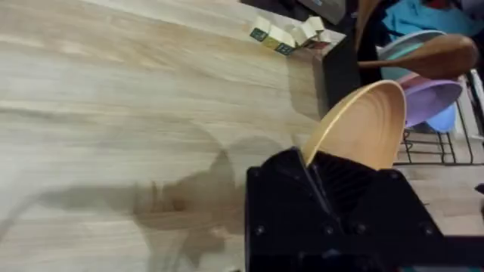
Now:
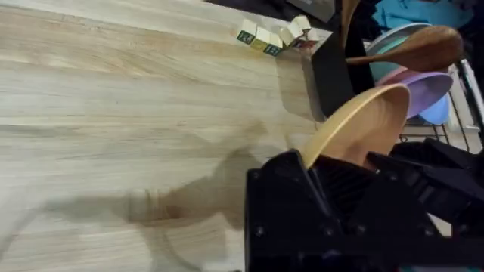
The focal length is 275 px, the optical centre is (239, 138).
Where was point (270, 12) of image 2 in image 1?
[282, 11]
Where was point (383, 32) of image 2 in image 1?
[392, 37]
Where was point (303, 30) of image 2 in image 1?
[316, 31]
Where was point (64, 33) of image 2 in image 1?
[79, 20]
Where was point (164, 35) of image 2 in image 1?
[177, 27]
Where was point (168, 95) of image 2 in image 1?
[178, 88]
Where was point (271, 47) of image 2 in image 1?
[283, 46]
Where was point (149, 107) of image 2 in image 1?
[159, 99]
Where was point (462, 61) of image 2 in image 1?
[472, 70]
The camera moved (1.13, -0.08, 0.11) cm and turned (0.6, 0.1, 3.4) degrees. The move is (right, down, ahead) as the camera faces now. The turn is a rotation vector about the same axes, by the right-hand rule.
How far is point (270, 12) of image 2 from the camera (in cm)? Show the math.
Same point in image 1: (282, 11)
Lens distortion: small
Without the rotation = (282, 11) rotated by (-0.6, -0.1, -3.4) degrees = (274, 12)
Shift in x = 274 - 270 = 4 px, too small to triangulate
Depth by eye ~ 191.4 cm
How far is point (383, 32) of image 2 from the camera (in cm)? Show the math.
Same point in image 1: (392, 37)
Lens distortion: small
Without the rotation = (392, 37) rotated by (-0.6, -0.1, -3.4) degrees = (385, 32)
Shift in x = 385 - 383 = 2 px, too small to triangulate
Depth by eye ~ 173.3 cm
